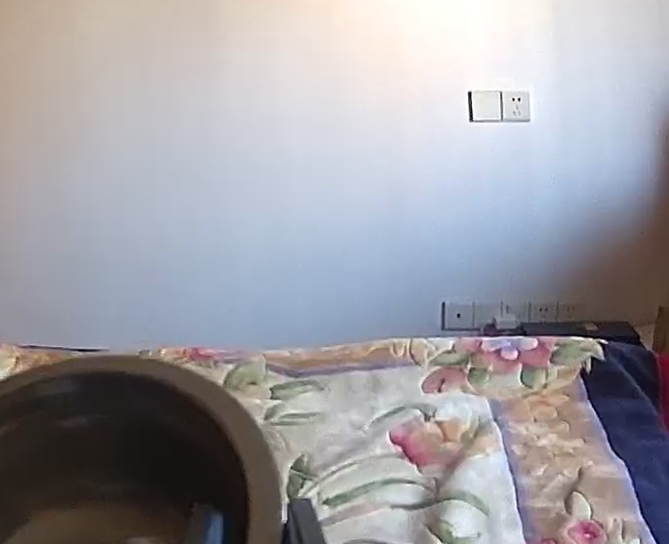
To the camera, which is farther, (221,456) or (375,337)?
(375,337)

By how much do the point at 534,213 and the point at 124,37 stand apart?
124.4 centimetres

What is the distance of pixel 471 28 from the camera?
6.091 feet

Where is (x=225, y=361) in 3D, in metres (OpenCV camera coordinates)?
(-0.200, 0.164, 1.321)

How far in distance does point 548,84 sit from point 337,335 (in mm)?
932

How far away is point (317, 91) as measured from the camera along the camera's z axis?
1931mm

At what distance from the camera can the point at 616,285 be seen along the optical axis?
1.98 m

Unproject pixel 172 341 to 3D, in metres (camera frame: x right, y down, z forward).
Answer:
(-0.485, 0.206, 2.129)

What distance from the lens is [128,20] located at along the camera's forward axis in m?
1.91

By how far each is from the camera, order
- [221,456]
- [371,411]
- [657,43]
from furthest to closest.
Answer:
[657,43] > [371,411] > [221,456]

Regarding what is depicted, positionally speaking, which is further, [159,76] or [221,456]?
[159,76]

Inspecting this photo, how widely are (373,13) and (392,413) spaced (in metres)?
1.18

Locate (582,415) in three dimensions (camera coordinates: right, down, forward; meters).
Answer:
(0.384, 0.211, 1.050)

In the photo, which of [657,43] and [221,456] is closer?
[221,456]

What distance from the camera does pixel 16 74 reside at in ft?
6.43

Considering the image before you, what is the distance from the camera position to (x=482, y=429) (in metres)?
1.04

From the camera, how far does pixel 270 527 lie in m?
0.13

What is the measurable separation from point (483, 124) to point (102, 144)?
106.9 centimetres

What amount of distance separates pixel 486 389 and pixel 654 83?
1.19 metres

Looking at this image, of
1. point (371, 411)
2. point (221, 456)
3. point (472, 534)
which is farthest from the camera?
point (371, 411)

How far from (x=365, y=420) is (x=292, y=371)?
21.2 centimetres

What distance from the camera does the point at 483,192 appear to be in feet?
6.43

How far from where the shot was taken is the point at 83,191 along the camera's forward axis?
2037 mm
